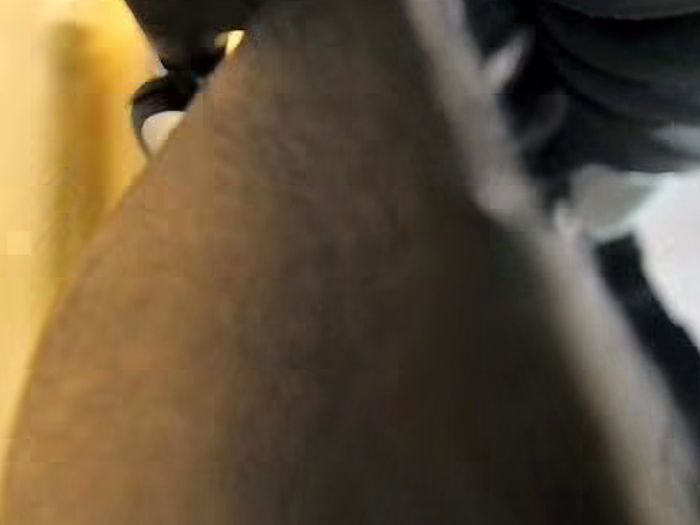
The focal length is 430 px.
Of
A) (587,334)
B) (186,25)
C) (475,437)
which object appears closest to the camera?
(587,334)

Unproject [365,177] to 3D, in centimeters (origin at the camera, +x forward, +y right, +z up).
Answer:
(7.0, 0.2, 1.4)

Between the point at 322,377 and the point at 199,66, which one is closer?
the point at 322,377

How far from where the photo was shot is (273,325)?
0.230 feet

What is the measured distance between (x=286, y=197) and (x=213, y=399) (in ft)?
0.12

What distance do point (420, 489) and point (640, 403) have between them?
0.02m

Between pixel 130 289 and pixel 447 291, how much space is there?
2.79 inches

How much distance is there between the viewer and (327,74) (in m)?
0.08

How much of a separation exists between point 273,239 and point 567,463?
0.182 feet

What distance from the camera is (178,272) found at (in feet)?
0.28

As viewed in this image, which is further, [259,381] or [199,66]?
[199,66]

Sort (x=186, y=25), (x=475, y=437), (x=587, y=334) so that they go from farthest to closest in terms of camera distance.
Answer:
(x=186, y=25)
(x=475, y=437)
(x=587, y=334)

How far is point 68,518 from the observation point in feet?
0.19

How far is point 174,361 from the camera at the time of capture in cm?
7.8

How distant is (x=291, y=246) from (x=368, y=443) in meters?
0.03

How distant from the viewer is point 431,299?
0.06 m

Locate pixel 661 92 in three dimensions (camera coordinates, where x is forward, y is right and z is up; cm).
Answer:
(4.9, 3.3, 1.8)

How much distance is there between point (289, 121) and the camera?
0.08 metres

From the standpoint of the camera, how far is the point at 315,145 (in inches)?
2.98

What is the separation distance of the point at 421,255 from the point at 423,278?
14 millimetres

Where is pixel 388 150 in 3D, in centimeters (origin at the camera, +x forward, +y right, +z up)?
(7.0, 0.6, 1.8)

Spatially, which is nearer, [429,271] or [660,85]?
[660,85]

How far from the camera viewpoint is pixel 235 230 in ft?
0.26
